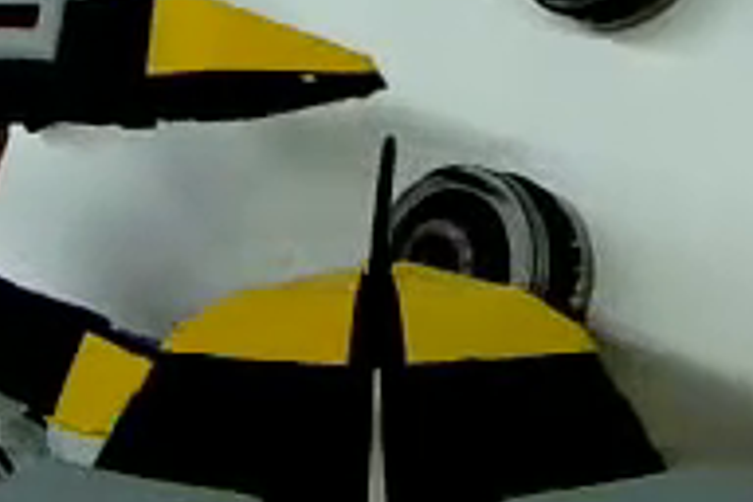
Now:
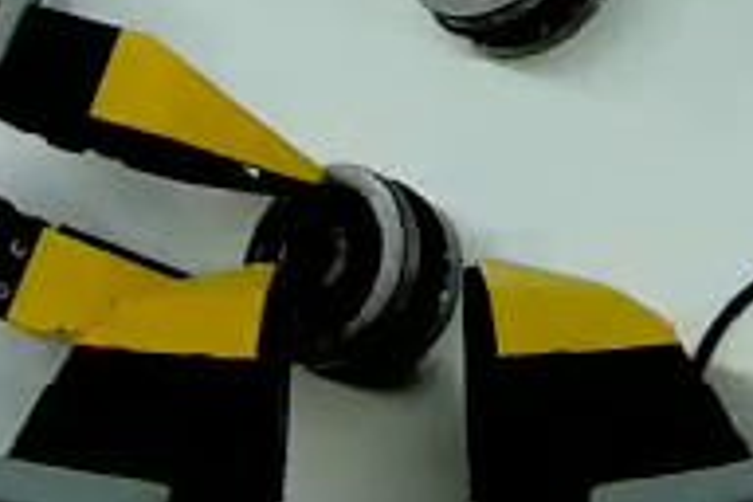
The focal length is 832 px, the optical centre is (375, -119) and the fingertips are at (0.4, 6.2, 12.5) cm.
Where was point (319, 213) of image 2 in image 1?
[439, 223]
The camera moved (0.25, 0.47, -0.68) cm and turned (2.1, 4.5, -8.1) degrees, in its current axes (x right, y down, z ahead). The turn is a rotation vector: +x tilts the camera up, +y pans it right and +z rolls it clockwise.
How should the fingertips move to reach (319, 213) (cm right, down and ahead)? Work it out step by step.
In image 1: (439, 223)
Lens distortion: significant, but it mostly cancels in the depth
Without the rotation = (439, 223) rotated by (-2.1, -4.5, 8.1) degrees = (323, 260)
Parallax in y = 260 - 213 = 47 px
Pixels from centre = 260 - (-119) = 379 px
Depth = (focal length * move down - pixels from centre * move ahead) / parallax = (832 * 0.47 - 379 * (-0.68)) / 47 = (391.04 - (-257.72)) / 47 = 648.76 / 47 = 13.8 cm
Right of the camera: about -1.0 cm
Down from the camera: about 5.9 cm
From the fingertips = (right, down, depth) - fingertips = (-1.0, 5.9, 13.8) - (0.4, 6.2, 12.5) = (-1.4, -0.3, 1.3) cm
Between the fingers? maybe
